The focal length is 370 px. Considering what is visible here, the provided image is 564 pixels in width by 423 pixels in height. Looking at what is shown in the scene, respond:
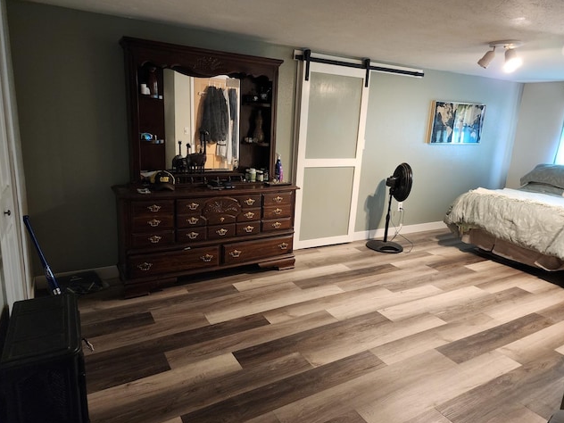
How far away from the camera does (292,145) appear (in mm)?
4096

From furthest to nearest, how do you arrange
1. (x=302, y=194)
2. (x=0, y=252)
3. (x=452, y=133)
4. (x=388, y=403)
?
(x=452, y=133) > (x=302, y=194) > (x=388, y=403) > (x=0, y=252)

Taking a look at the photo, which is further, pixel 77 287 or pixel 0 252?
pixel 77 287

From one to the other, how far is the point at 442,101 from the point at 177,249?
12.8ft

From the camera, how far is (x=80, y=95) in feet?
9.76

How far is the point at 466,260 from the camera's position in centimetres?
434

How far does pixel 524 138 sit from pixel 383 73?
2915 mm

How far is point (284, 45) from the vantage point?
3.77m

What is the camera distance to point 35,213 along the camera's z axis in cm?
297

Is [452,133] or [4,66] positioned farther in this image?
[452,133]

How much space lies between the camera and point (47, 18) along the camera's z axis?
2.75m

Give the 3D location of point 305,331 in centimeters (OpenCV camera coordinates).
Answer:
(17, 87, 269)

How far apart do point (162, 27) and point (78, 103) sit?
37.1 inches

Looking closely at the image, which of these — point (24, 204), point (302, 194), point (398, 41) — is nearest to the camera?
point (24, 204)

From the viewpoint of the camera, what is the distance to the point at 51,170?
2.97 m

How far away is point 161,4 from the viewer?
2539 mm

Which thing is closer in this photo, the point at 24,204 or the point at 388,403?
the point at 388,403

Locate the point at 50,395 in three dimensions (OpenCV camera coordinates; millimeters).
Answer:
(-866, 689, 1390)

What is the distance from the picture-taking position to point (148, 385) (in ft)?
6.80

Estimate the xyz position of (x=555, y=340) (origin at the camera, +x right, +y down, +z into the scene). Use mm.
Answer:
(1999, 943, 2727)

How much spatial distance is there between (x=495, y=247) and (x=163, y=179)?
3683 mm

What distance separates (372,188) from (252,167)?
5.73 feet

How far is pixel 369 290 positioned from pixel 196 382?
1.82 meters
